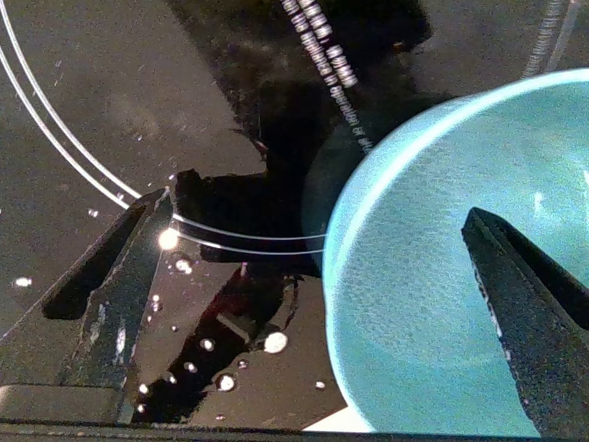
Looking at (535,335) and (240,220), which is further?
(240,220)

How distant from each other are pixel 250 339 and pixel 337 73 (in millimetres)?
99

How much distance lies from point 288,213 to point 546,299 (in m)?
0.08

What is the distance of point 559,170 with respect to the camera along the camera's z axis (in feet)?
0.43

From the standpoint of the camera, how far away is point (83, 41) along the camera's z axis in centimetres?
11.6

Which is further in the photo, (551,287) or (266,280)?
(266,280)

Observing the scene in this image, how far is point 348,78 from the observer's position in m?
0.13

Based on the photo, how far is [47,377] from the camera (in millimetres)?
60

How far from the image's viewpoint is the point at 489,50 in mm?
130

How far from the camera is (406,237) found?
138 mm

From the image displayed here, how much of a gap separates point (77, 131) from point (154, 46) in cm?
3.7

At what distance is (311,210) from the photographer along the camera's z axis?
13.8cm

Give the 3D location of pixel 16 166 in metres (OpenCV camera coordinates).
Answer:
(-0.090, -0.018, 0.125)

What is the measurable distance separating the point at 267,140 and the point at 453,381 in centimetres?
10.9

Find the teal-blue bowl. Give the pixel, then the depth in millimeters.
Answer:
(439, 153), 131 millimeters

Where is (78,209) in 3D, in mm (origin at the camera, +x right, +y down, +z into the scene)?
(-73, -4, 131)

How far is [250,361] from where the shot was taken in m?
0.15
